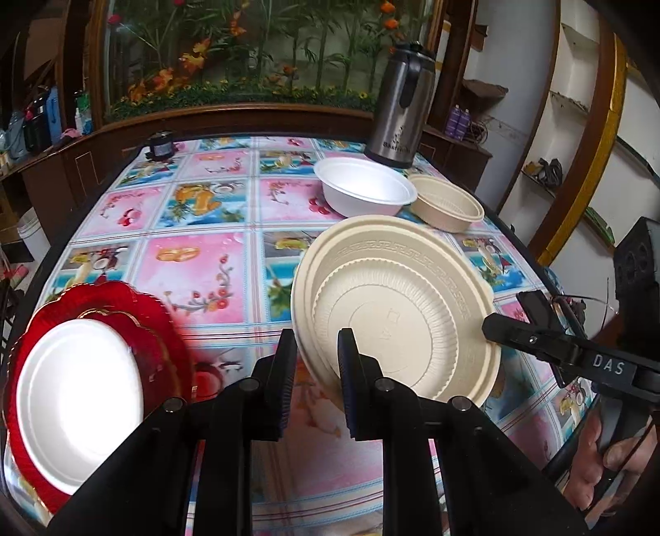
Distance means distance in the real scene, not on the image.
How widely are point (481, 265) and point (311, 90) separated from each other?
123.2 centimetres

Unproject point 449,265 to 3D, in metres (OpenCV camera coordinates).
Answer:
(0.101, -0.004, 0.176)

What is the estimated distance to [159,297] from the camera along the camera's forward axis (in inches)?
8.48

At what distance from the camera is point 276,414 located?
2.81 inches

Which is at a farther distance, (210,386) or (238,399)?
(210,386)

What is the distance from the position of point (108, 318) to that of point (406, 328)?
0.790 feet

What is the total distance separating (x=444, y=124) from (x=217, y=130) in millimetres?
1320

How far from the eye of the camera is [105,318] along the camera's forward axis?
156mm

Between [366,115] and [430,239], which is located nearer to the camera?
[430,239]

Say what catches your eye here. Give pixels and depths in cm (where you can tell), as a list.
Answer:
- white bowl (363,192)
- steel thermos jug (402,120): 47.4 cm
- colourful fruit-patterned cloth (198,264): 25.4 cm
- white plate (74,396)
- beige ribbed plate (396,305): 18.2 cm
- beige bowl (448,206)

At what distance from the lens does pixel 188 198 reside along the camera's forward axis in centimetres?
34.3

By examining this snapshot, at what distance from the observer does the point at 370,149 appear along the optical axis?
556 mm

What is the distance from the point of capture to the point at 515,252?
380mm

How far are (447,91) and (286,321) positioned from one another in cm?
171.3

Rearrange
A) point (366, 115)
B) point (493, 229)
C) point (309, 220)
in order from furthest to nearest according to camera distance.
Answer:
1. point (366, 115)
2. point (493, 229)
3. point (309, 220)

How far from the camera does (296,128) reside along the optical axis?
3.767 ft

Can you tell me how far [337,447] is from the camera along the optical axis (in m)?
0.149

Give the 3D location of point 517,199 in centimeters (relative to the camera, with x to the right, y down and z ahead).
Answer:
(111.5, -39.7, 105.3)
